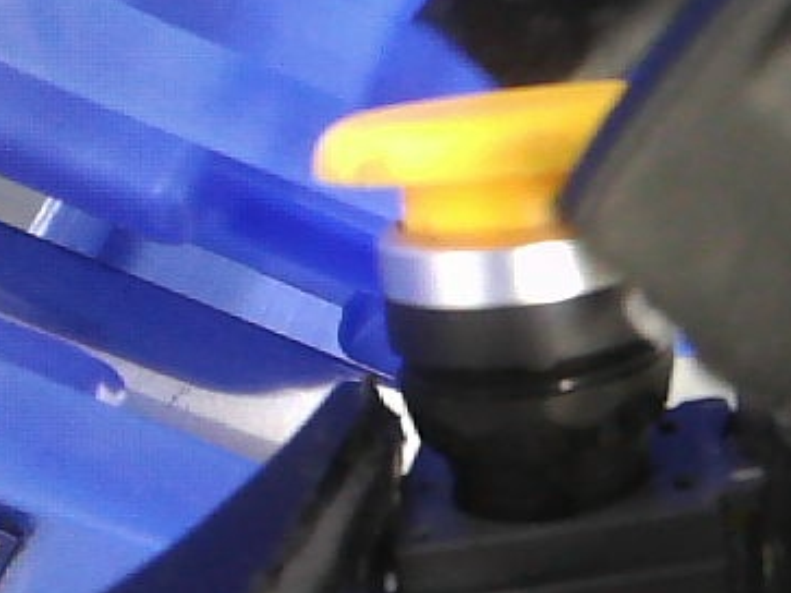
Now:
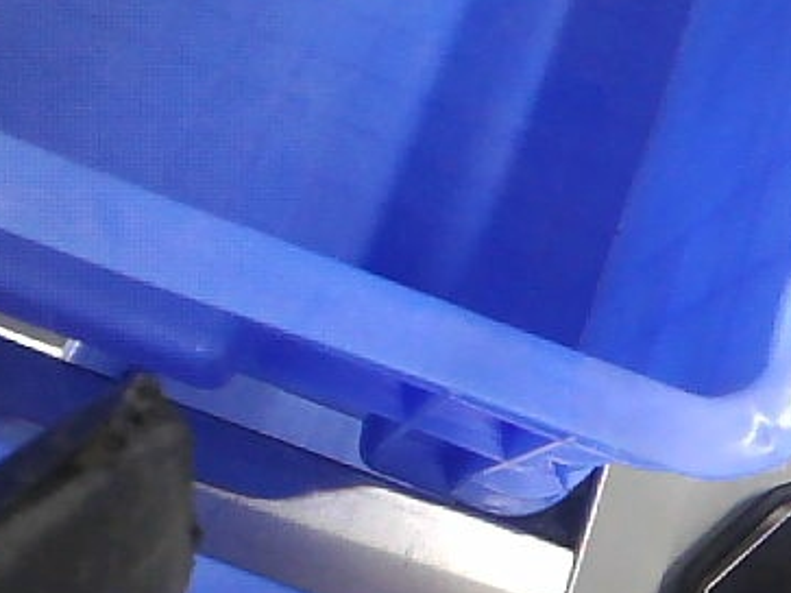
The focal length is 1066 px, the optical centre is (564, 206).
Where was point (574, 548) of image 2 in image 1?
hidden
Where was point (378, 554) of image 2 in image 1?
hidden
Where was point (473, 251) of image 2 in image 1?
hidden
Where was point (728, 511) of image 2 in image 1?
hidden
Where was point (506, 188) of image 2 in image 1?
hidden
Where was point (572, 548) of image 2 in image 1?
hidden
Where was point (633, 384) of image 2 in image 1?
hidden
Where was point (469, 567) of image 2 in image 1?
hidden
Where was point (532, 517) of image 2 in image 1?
hidden
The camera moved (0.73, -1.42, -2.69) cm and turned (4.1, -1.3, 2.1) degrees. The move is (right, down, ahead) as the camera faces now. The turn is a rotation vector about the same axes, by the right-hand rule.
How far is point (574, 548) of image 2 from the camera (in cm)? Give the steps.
Same point in image 1: hidden, so can't triangulate
Estimated depth ≈ 33.2 cm
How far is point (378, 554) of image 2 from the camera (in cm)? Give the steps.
Same point in image 1: hidden, so can't triangulate
Estimated depth ≈ 31.7 cm
